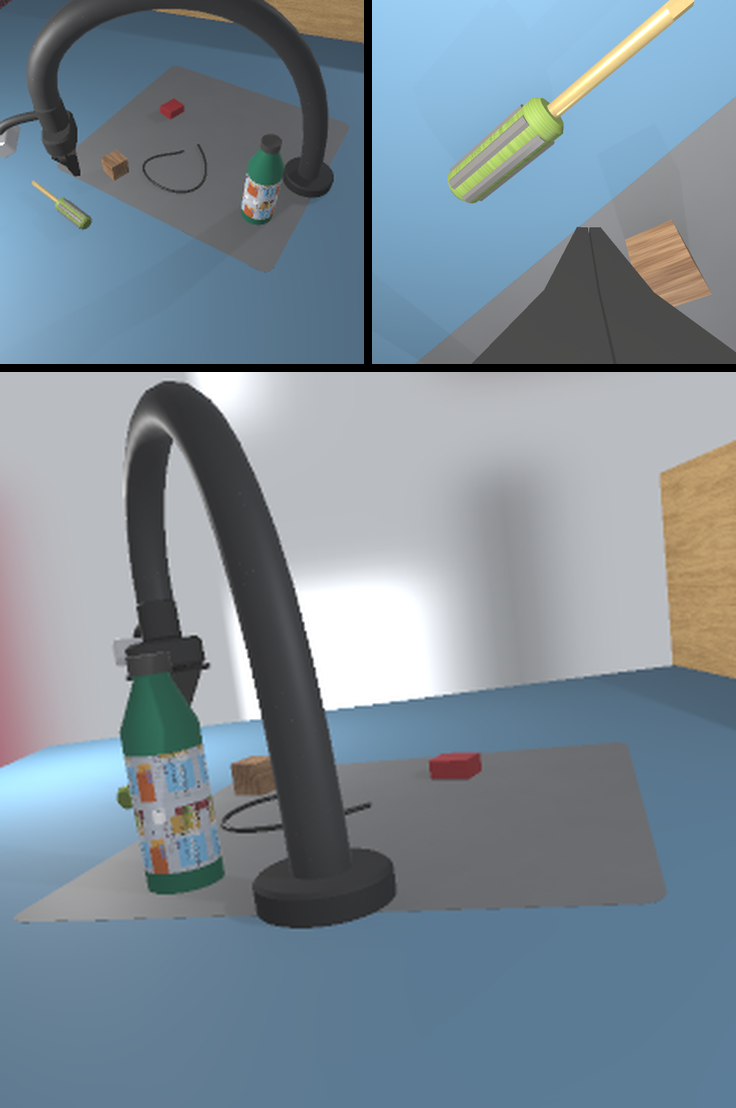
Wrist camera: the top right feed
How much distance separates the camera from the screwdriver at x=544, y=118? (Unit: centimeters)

12.7 centimeters

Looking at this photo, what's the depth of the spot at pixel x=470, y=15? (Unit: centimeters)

12.7 centimeters

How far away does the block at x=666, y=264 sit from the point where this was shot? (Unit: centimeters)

16.0 centimeters

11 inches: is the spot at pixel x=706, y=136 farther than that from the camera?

no

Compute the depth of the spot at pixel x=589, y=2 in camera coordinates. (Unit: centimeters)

12.1 centimeters

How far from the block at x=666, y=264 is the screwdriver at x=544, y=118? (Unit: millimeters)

110 millimeters

